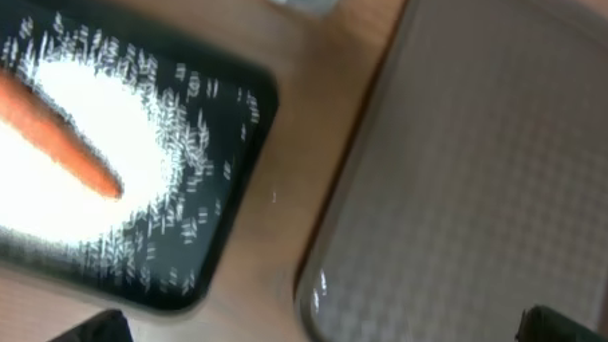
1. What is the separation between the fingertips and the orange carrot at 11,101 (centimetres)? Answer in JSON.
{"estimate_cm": 29.2}
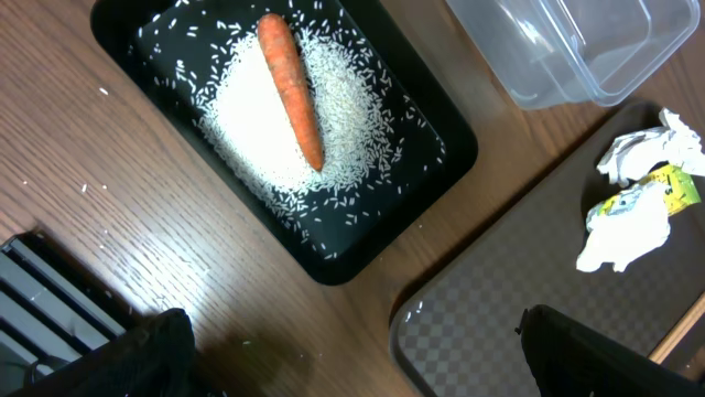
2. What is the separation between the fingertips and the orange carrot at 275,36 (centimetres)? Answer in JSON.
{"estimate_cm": 25.2}
